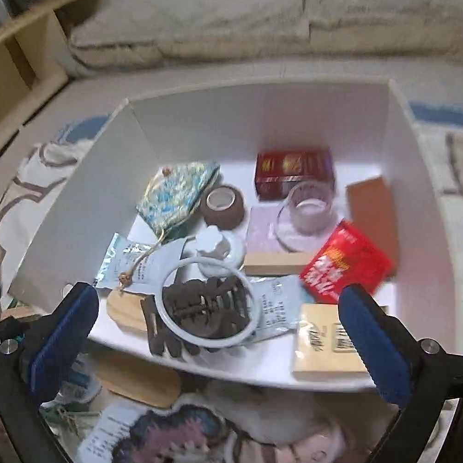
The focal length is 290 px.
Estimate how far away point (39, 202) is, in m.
0.408
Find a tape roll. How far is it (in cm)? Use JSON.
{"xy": [221, 203], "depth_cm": 29.4}
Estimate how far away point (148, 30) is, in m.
0.653
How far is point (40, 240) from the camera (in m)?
0.213
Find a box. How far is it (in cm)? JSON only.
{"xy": [226, 124], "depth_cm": 32.0}
